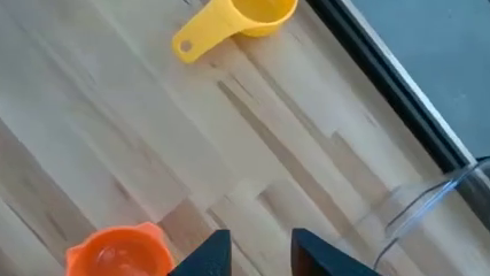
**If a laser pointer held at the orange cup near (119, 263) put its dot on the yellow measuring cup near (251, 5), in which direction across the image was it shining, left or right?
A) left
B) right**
B) right

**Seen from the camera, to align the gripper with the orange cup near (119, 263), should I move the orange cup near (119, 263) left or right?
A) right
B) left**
A) right

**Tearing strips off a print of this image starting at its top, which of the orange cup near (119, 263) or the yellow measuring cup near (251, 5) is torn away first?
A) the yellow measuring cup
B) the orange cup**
A) the yellow measuring cup

